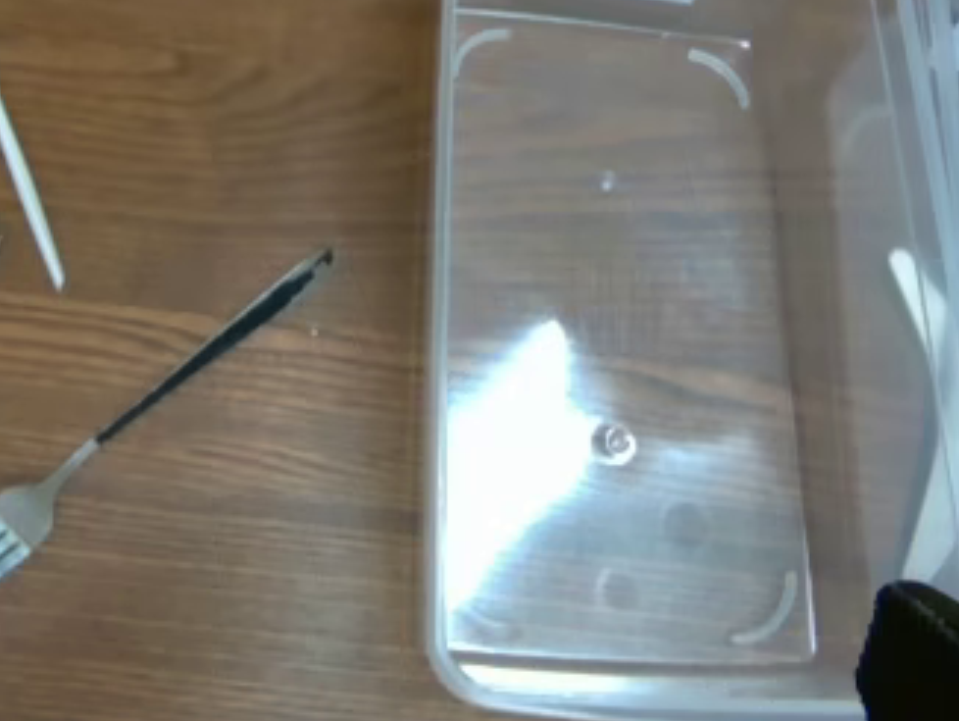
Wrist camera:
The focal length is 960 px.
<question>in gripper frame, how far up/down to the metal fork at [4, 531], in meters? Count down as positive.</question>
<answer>+0.167</answer>
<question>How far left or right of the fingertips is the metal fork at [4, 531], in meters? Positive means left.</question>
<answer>+0.147</answer>
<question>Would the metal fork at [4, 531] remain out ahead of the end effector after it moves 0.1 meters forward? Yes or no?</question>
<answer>Yes</answer>
